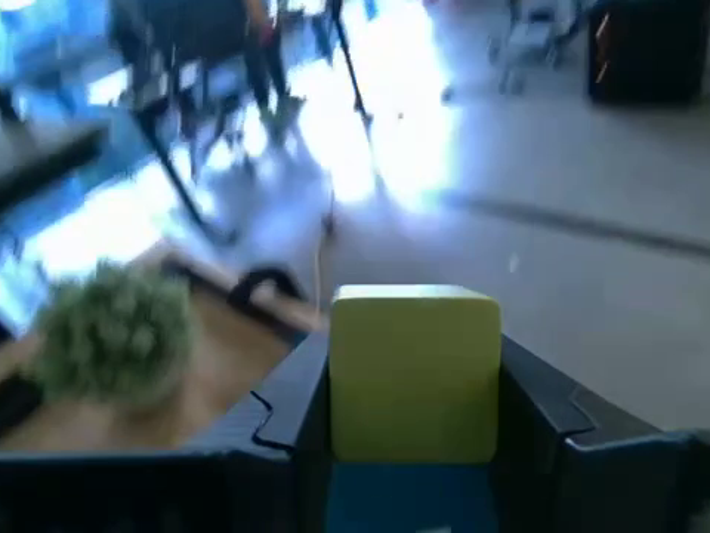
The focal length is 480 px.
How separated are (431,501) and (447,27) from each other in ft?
15.744

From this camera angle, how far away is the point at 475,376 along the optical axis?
8.3cm

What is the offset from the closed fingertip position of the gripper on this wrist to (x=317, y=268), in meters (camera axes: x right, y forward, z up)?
(-0.174, 1.988, 0.009)

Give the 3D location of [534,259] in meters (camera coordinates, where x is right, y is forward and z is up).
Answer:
(0.679, 1.813, 0.025)

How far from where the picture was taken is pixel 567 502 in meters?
0.062

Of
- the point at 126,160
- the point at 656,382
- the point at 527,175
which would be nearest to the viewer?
the point at 656,382

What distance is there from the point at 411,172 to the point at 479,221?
0.614 meters

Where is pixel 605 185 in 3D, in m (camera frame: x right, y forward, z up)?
(1.076, 2.055, 0.346)

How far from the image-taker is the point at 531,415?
7.0 cm

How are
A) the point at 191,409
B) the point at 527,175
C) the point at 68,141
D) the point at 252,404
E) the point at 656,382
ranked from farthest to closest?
the point at 527,175 → the point at 656,382 → the point at 68,141 → the point at 191,409 → the point at 252,404

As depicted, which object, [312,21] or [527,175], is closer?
[527,175]

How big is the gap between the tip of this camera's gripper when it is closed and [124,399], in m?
0.398

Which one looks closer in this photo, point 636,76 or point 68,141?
point 68,141

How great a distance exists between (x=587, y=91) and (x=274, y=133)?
202.1 cm

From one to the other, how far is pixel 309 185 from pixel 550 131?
1.324m

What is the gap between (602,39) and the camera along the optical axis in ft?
8.027

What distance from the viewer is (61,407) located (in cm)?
51.7

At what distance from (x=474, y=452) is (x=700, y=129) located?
2.698 meters

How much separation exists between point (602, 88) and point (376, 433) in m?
3.011

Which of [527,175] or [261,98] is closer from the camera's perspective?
[527,175]

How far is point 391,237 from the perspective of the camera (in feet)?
7.092

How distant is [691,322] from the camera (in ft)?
4.701

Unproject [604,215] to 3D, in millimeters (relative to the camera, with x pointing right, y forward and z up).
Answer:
(991, 1905, 203)

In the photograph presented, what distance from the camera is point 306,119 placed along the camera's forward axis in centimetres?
352.4

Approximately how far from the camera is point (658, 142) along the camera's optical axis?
2190 mm

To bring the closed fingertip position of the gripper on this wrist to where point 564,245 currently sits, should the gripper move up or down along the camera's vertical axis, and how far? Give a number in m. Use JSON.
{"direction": "up", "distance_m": 0.101}

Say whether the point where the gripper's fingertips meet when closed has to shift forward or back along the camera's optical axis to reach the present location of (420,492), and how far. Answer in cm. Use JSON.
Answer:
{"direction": "forward", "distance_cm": 23.0}
